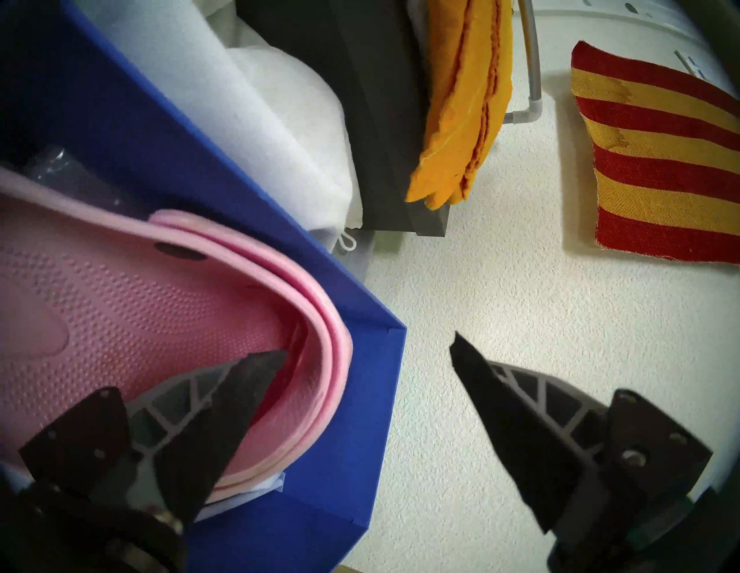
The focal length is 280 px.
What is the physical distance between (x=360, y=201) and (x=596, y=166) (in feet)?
0.863

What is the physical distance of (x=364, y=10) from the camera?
3.97 inches

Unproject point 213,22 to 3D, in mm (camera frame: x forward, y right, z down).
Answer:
(86, -59, -99)

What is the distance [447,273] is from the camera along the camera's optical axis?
31.4cm

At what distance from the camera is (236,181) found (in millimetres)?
62

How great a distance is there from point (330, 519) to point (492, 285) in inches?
10.14

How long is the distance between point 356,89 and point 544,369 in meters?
0.268

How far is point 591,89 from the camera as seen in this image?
0.307 metres

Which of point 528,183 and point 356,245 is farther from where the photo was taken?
point 528,183

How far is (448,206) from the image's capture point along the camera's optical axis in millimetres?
255

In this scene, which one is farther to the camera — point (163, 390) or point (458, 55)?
point (458, 55)

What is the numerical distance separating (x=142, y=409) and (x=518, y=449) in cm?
10.0

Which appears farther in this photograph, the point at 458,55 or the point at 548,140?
the point at 548,140

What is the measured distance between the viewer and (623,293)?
235 millimetres

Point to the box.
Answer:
[360, 420]

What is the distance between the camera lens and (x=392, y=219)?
25.8 cm

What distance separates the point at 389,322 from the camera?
215 millimetres

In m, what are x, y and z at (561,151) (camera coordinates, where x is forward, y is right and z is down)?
(0.316, 0.244, -0.163)
